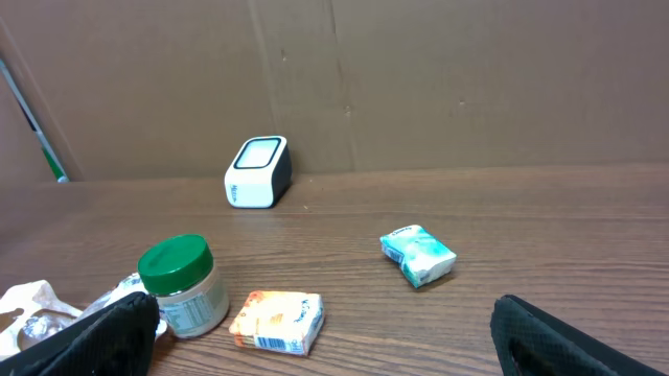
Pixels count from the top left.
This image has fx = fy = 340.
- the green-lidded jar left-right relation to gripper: Left.
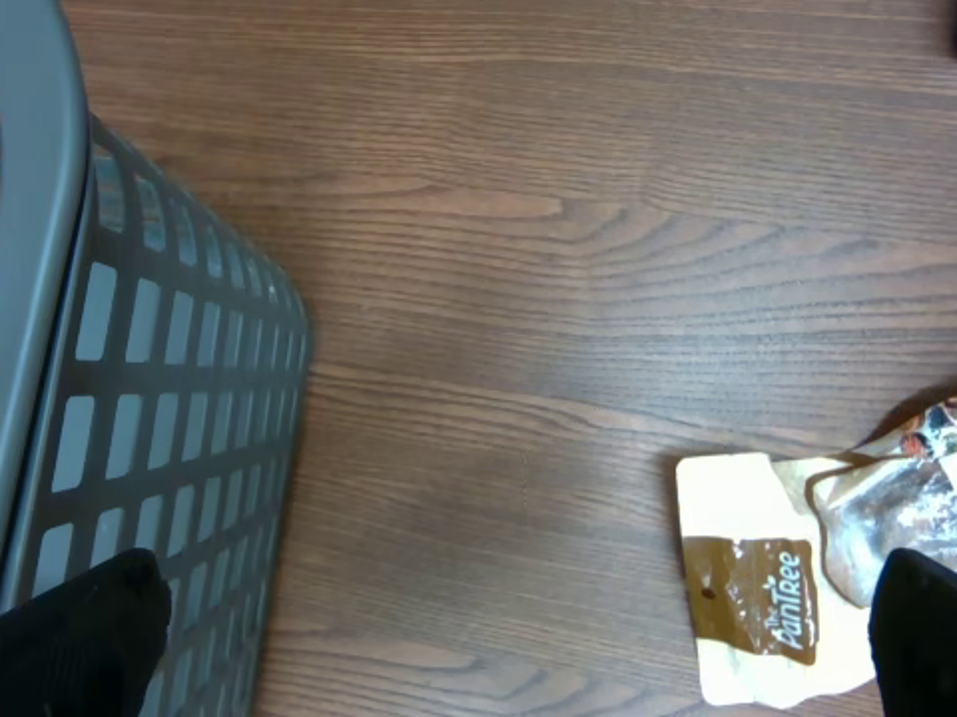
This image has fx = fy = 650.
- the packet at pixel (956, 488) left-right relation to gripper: Right.
